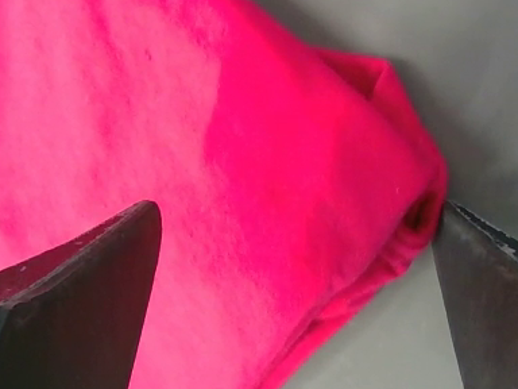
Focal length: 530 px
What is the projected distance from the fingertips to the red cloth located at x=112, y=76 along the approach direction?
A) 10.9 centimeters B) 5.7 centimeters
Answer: B
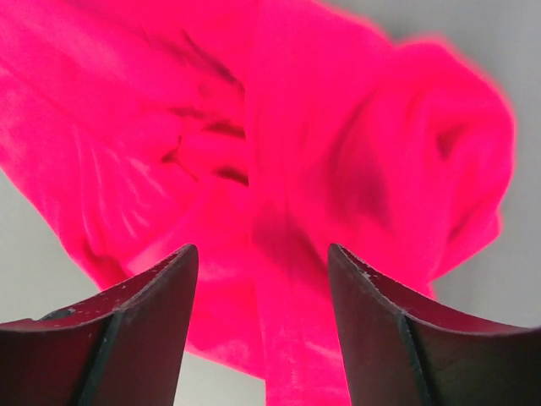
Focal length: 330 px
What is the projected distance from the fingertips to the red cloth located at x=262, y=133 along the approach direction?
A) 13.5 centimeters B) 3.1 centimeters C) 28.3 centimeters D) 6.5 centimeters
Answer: D
